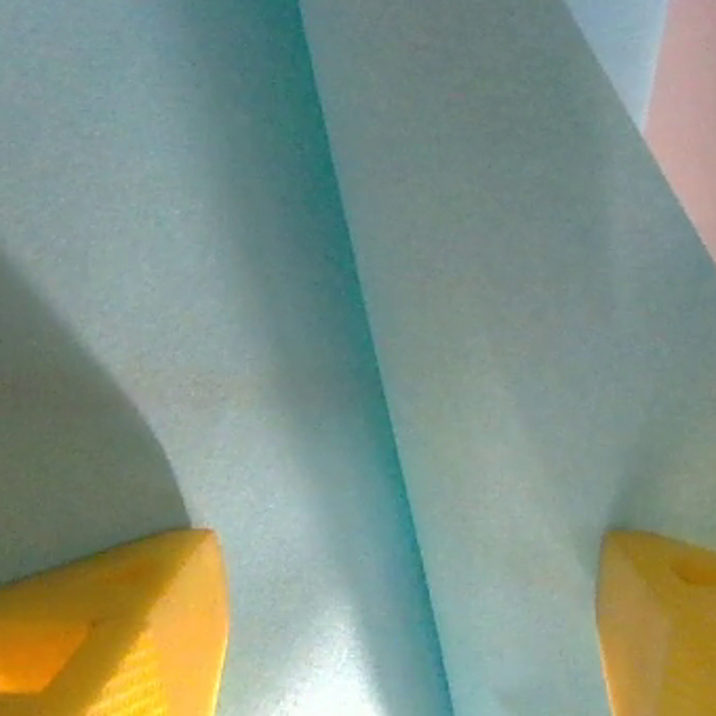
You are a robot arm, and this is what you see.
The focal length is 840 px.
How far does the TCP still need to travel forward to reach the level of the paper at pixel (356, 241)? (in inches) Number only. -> 0.6
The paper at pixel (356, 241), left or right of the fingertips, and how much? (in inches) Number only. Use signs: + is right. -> -0.2
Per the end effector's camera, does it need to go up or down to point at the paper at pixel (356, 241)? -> up
